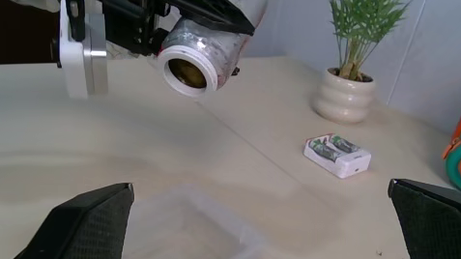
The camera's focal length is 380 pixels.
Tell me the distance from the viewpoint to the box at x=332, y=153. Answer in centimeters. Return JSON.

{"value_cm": 50}

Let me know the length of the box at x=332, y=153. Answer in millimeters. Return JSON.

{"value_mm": 88}

